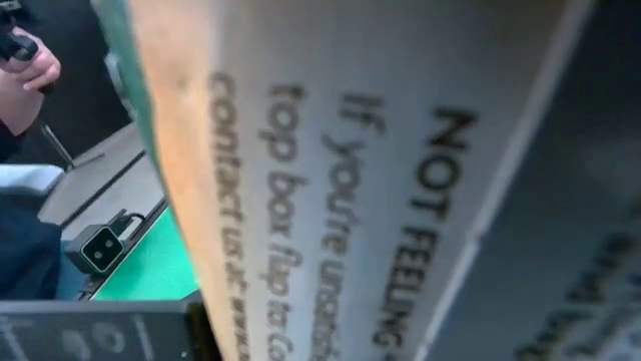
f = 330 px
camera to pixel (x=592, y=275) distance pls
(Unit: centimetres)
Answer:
about 4.1 centimetres
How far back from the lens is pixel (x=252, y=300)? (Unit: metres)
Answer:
about 0.054 metres
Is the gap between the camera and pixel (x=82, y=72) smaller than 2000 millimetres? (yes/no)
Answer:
no
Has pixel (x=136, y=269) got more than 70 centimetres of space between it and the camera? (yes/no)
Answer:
no
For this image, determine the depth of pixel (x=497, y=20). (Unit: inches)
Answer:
about 1.3 inches
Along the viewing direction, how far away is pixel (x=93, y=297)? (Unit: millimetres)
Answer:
about 388 millimetres
